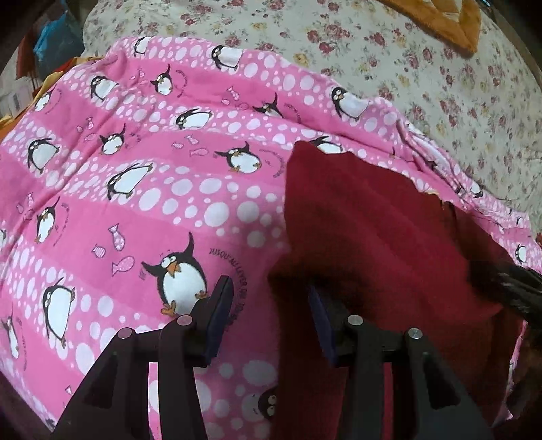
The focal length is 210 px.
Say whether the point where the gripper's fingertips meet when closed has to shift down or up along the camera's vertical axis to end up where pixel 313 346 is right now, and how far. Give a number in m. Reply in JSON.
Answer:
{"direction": "down", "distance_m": 0.034}

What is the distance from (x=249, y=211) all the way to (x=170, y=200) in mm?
66

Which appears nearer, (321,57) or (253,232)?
(253,232)

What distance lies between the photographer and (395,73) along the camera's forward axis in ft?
0.724

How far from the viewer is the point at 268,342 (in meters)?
0.111

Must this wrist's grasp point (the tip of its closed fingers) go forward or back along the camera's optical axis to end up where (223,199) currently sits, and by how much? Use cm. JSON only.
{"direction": "forward", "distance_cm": 3.8}

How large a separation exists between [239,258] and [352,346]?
3.76 inches

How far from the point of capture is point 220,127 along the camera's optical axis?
251mm

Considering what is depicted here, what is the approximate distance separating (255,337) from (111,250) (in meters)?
0.122

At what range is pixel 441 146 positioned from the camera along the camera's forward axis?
0.239 m

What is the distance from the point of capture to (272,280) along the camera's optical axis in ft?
0.443

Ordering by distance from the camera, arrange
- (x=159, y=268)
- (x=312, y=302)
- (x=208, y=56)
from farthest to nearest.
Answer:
(x=208, y=56)
(x=159, y=268)
(x=312, y=302)

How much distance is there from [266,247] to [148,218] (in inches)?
3.78

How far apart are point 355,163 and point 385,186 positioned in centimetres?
4.4

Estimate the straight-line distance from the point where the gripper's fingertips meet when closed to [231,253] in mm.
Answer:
34

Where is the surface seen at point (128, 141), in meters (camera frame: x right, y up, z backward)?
(-0.188, 0.114, -0.212)

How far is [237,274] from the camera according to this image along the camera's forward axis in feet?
0.440

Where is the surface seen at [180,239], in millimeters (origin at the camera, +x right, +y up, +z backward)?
(-65, -9, -140)

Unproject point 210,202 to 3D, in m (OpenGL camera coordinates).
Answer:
(-0.049, 0.020, -0.163)

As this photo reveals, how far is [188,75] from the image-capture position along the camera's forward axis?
9.47 inches

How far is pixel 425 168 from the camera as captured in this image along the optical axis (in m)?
0.259

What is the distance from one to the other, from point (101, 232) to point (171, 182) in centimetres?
7.7

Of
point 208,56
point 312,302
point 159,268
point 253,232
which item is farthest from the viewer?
point 208,56

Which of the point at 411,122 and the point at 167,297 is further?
the point at 411,122

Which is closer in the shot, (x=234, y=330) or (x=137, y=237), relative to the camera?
(x=234, y=330)

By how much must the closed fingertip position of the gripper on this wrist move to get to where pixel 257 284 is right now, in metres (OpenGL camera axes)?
(-0.009, -0.003, -0.002)

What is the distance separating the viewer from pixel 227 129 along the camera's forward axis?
250 mm
